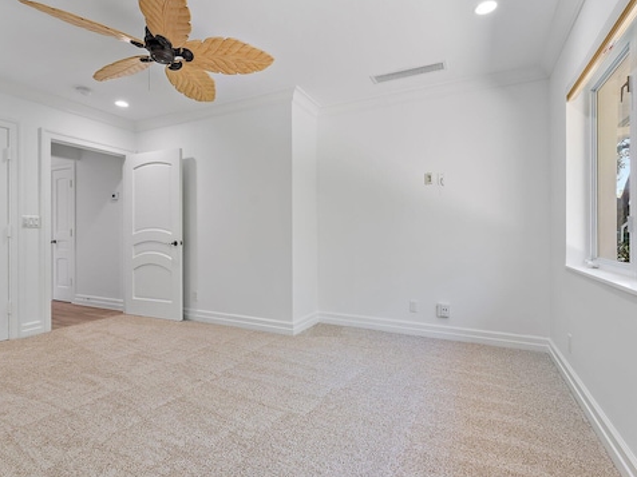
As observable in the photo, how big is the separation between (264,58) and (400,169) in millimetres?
1854

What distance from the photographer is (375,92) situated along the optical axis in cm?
347

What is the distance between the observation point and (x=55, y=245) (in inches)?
205

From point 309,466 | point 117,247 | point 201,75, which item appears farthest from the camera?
point 117,247

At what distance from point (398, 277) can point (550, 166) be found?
5.25 ft

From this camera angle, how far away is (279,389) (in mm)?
2229

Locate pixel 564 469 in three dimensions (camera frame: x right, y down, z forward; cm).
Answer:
(104, 99, 151)

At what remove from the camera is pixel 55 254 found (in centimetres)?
522

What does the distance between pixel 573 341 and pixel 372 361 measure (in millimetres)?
1340

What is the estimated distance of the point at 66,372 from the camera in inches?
96.2

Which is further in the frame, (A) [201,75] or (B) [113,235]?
(B) [113,235]

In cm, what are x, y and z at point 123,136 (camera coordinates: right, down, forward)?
(-245, -128, 425)

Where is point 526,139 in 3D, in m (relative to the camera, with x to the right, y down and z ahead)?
(1.79, -0.85, 3.06)

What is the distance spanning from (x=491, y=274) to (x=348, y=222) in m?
1.44

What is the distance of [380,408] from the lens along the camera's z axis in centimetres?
202

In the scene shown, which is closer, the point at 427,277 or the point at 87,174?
the point at 427,277

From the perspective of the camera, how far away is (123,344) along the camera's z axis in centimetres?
308

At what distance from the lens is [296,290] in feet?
11.5

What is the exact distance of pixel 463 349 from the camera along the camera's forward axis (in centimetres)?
304

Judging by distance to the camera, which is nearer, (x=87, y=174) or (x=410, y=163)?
(x=410, y=163)

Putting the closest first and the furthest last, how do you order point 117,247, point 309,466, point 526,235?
point 309,466, point 526,235, point 117,247

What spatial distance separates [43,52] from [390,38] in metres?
2.70

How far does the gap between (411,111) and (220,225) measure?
2326 mm
